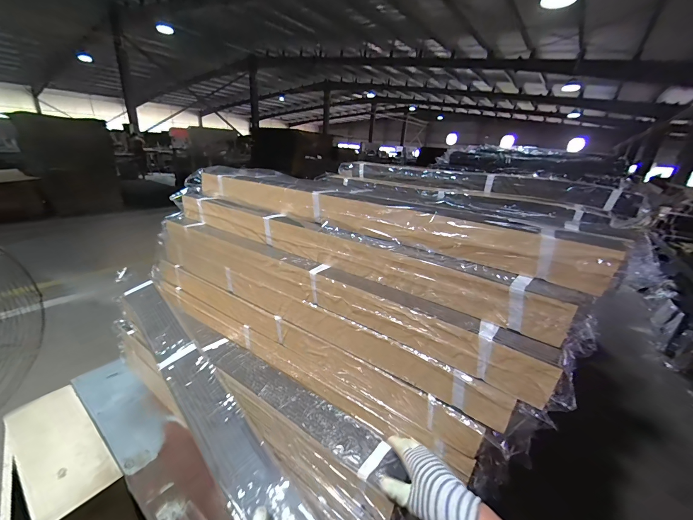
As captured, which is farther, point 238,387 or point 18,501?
point 18,501

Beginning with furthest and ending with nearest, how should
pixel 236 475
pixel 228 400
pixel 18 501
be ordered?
1. pixel 18 501
2. pixel 228 400
3. pixel 236 475

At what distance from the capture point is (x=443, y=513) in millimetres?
387

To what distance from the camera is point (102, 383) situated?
3.464 feet

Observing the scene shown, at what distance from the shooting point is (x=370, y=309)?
516mm

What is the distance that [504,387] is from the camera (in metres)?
0.409

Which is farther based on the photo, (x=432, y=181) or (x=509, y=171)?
(x=509, y=171)

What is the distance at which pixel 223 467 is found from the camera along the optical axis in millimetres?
469

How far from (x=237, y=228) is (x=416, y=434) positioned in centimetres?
62.3

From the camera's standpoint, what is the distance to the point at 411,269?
510 millimetres

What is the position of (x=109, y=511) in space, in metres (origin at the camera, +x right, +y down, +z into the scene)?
(-0.635, 0.673, 0.788)

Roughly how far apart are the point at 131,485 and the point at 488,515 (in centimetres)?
90.7

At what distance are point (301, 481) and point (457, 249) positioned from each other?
55.9 centimetres

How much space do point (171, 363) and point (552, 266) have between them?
0.745m

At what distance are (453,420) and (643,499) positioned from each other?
197.6 centimetres

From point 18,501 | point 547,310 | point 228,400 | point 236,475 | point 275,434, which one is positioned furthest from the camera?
point 18,501

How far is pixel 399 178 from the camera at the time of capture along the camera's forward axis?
123.7 cm

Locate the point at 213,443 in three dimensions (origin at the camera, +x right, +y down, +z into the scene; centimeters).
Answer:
(-22.7, 31.3, 50.1)

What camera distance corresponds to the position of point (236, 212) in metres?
0.759

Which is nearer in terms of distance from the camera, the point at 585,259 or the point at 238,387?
the point at 585,259

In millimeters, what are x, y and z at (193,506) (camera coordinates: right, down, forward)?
(-379, 608, 727)

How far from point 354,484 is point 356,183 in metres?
1.028

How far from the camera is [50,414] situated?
94.9 centimetres
